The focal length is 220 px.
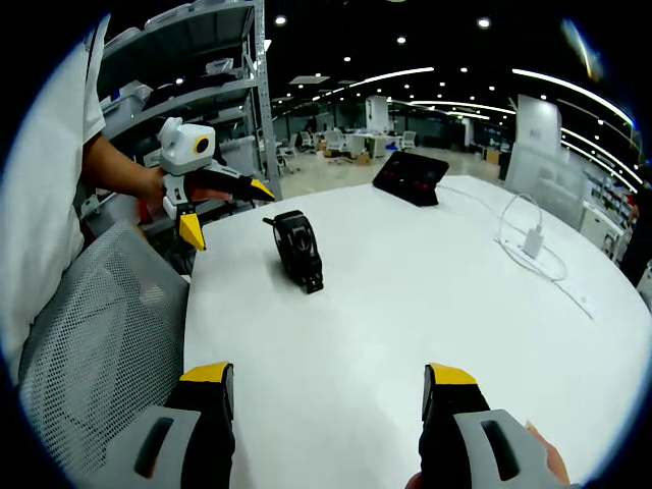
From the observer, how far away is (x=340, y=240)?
1.235ft

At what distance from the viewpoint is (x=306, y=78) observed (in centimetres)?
392.8

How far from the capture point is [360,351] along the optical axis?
20.1 cm

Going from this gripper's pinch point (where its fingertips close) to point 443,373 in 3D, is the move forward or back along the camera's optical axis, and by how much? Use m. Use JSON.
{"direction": "back", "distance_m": 0.036}

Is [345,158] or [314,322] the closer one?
[314,322]

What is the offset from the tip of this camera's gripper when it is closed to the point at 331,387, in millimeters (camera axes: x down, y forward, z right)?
(55, 45, -1)

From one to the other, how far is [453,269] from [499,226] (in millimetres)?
265

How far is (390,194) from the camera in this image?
1.877 feet

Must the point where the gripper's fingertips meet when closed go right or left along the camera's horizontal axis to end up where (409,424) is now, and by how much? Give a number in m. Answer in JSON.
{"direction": "right", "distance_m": 0.063}

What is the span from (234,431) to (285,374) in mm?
78

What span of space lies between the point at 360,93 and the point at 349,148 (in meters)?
2.373

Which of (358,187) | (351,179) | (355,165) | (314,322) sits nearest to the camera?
(314,322)

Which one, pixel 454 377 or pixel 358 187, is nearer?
pixel 454 377

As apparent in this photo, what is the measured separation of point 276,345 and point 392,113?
627.3 centimetres

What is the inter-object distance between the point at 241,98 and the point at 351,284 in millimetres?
1348

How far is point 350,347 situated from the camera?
0.675ft

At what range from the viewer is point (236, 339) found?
21.8cm

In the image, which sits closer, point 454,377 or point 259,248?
point 454,377

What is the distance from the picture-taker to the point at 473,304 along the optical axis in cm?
23.2

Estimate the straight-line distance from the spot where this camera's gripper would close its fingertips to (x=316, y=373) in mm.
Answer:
77

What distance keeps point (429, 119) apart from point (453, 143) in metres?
0.949

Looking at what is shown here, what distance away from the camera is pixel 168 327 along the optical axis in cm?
23.4

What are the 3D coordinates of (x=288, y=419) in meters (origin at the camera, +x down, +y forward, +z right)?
(0.137, 0.145, -0.034)

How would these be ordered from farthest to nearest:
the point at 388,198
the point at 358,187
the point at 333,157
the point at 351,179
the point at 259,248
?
the point at 333,157 → the point at 351,179 → the point at 358,187 → the point at 388,198 → the point at 259,248

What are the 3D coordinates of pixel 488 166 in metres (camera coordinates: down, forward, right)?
(-2.135, 3.636, 3.692)

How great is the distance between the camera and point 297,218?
282 millimetres

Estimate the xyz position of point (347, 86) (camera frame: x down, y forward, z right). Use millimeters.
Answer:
(-4642, 4409, 513)
